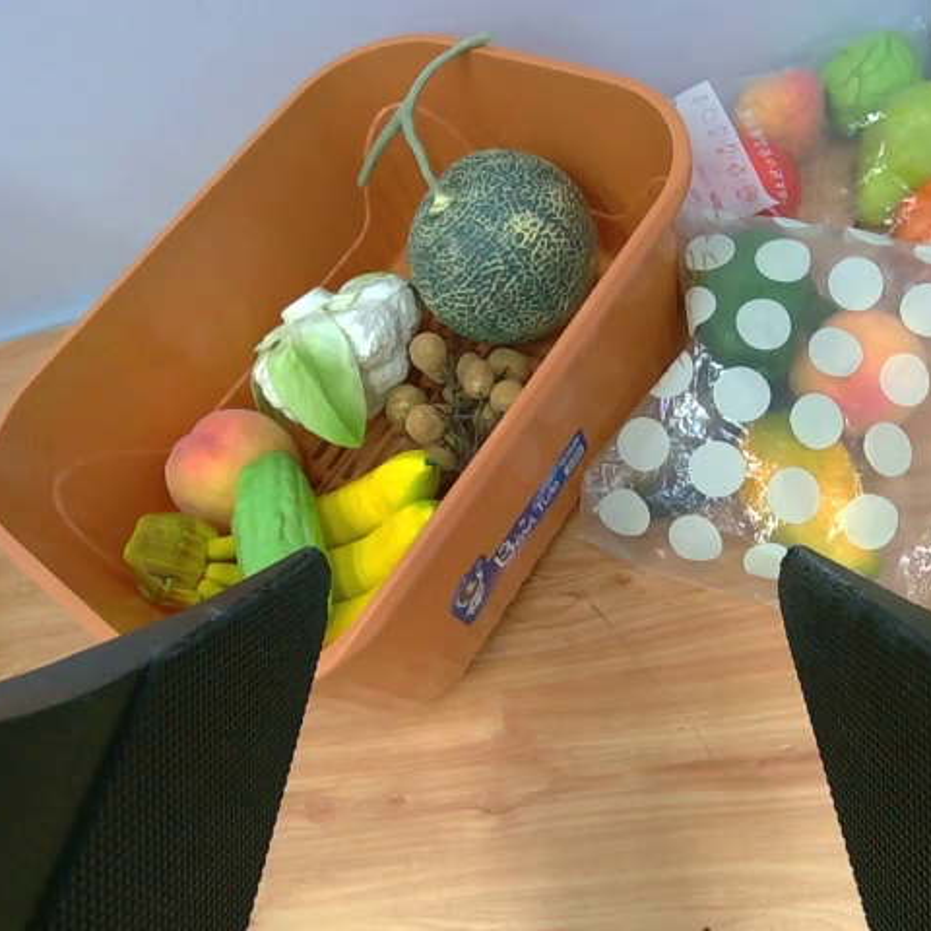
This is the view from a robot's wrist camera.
> Does the distance from the fingertips to the peach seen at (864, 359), in a straight line, come to at most 10 cm? True or false?
False.
> left or right: the bag seen at (867, 406) position relative to gripper in the image?
Right.
> Would the gripper's fingertips stop short of the bag seen at (867, 406) on a forward move of 30 cm? True or false?
False.
